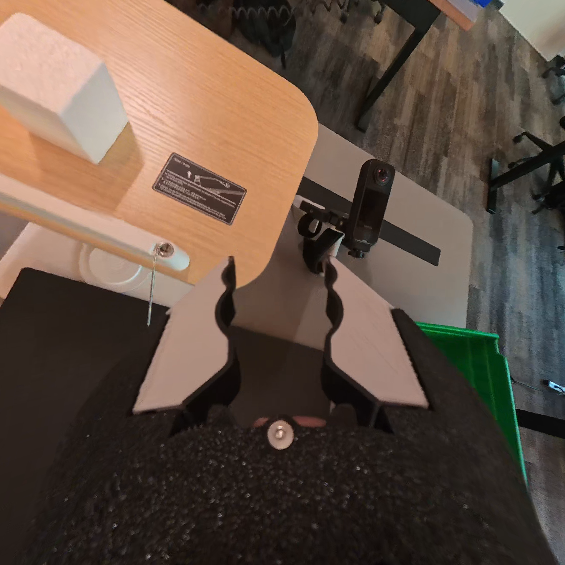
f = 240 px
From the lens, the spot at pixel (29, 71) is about 0.138 m away.
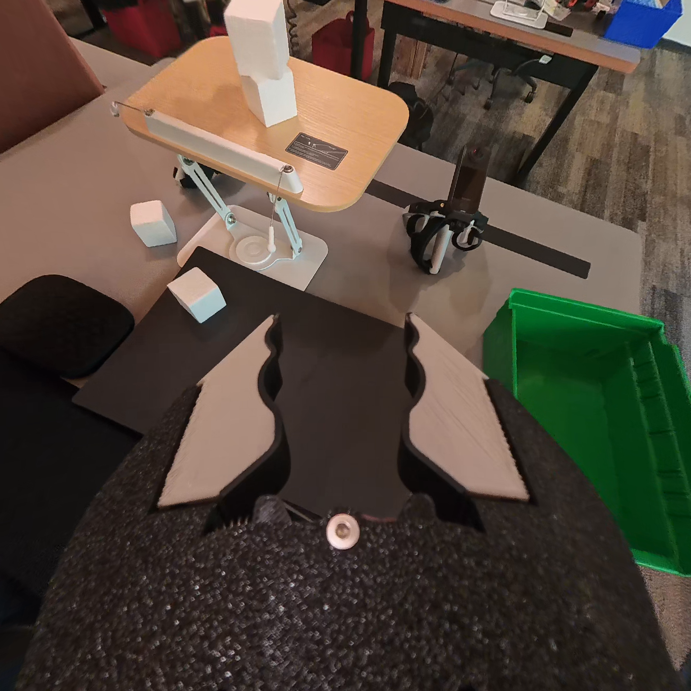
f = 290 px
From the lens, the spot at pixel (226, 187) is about 0.578 m away.
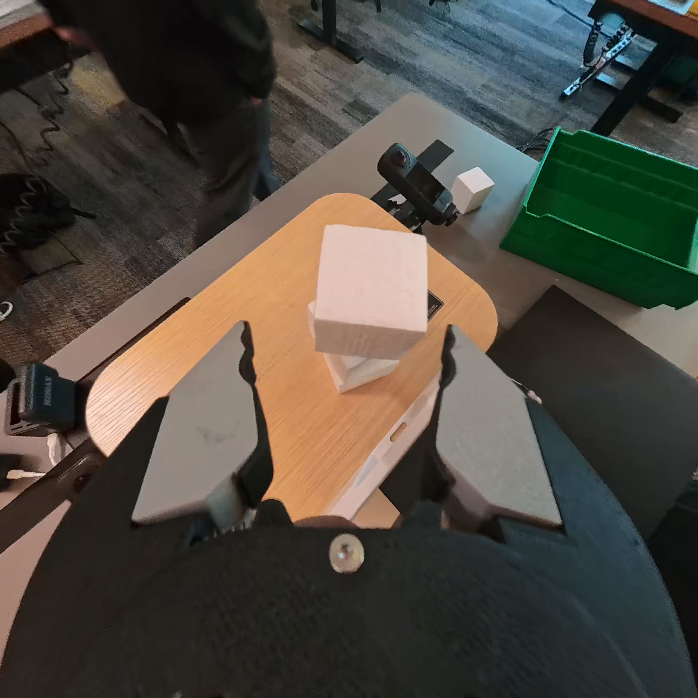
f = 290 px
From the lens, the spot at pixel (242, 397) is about 0.087 m away.
